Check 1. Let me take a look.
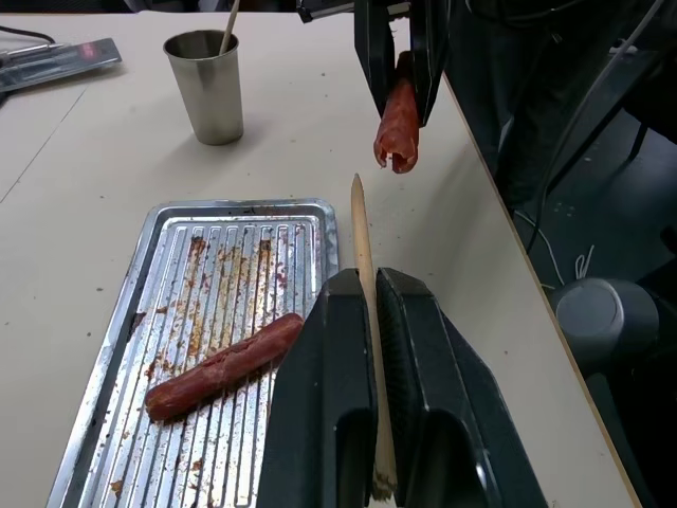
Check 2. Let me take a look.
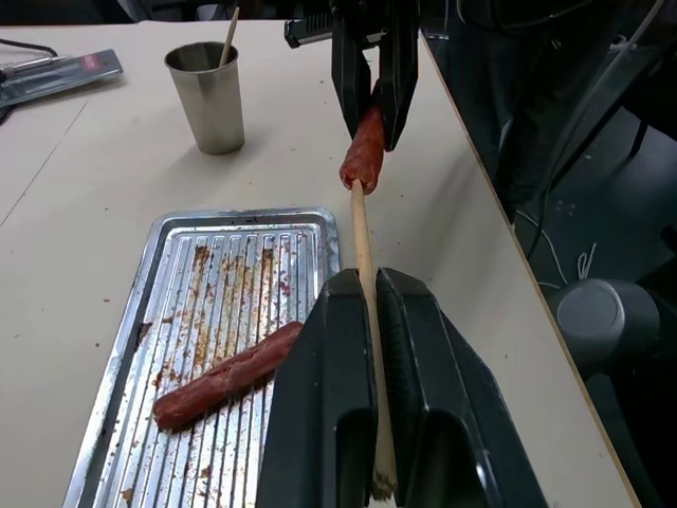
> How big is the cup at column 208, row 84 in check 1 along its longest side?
Around 9.9 centimeters
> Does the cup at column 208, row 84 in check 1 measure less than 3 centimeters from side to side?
No
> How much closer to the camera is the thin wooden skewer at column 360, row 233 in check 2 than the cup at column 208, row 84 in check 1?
23.2 centimeters
